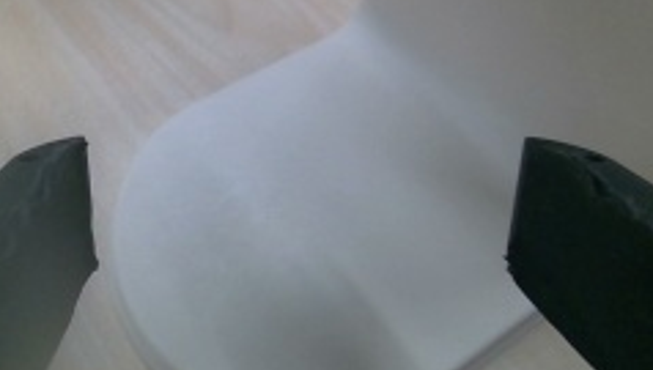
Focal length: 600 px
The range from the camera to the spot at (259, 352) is 0.139m.
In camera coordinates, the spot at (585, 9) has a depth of 0.136m.
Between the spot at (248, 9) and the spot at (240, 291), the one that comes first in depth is the spot at (240, 291).
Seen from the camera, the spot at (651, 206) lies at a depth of 0.078m.
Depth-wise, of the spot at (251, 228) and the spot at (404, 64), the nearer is the spot at (251, 228).
